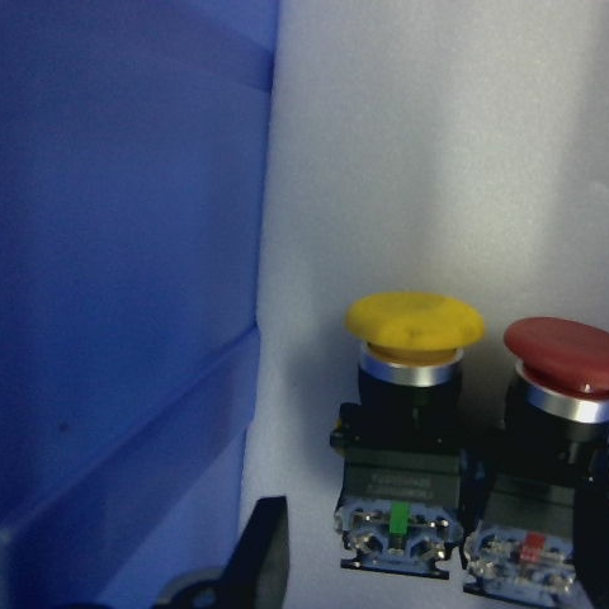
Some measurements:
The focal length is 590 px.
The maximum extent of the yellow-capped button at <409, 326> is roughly 4 cm.
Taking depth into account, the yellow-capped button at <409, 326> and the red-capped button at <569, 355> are 4 cm apart.
